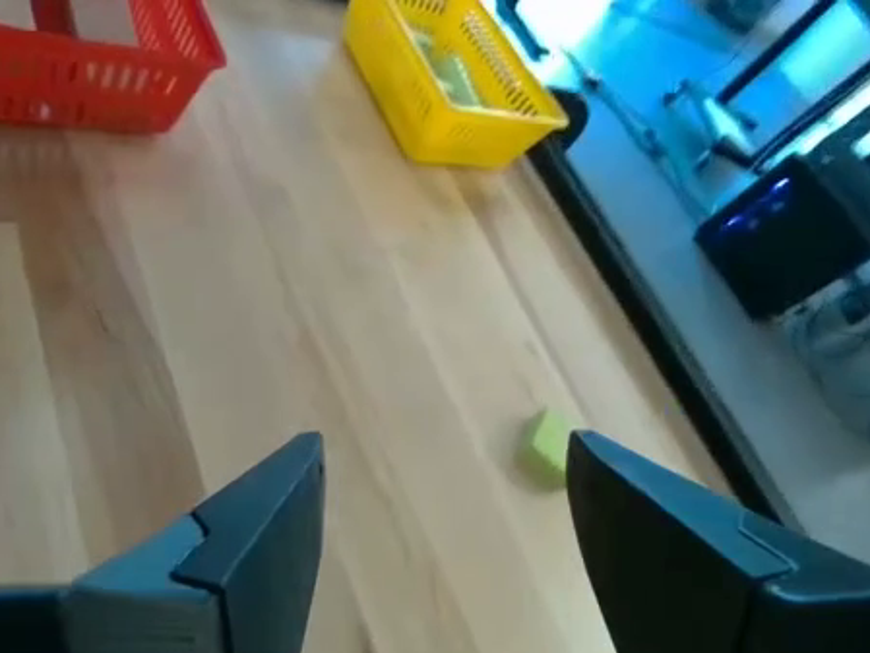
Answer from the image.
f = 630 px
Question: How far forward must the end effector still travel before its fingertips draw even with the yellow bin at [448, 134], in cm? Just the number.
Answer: 32

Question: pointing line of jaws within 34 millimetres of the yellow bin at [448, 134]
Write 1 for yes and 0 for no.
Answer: 0

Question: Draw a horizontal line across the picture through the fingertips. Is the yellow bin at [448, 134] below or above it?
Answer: above

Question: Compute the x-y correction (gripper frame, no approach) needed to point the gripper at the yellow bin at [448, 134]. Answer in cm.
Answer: right by 2 / up by 4

